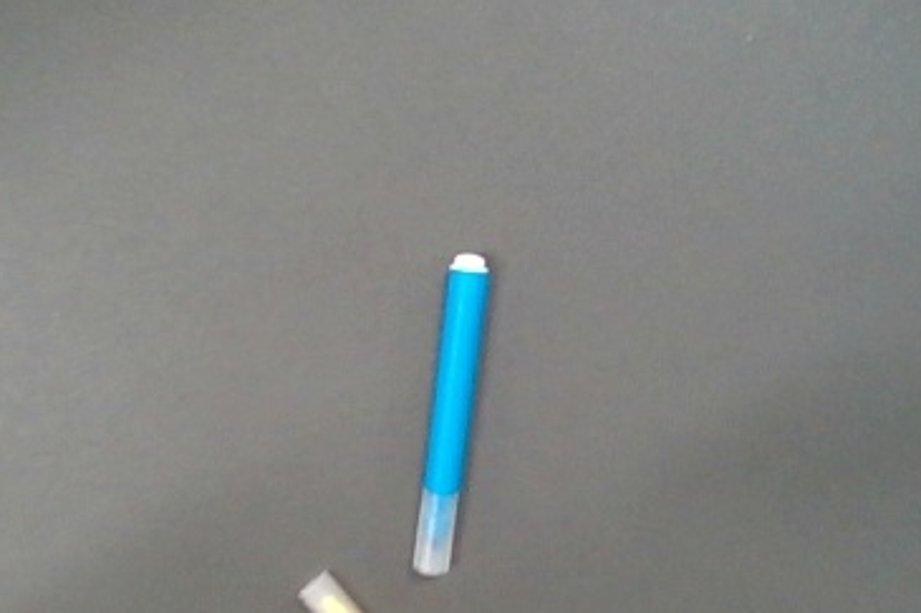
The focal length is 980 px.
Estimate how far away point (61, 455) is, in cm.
42.3
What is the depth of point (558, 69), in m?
0.382
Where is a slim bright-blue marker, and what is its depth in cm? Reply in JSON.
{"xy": [468, 271], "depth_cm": 38.6}
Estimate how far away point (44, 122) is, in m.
0.398
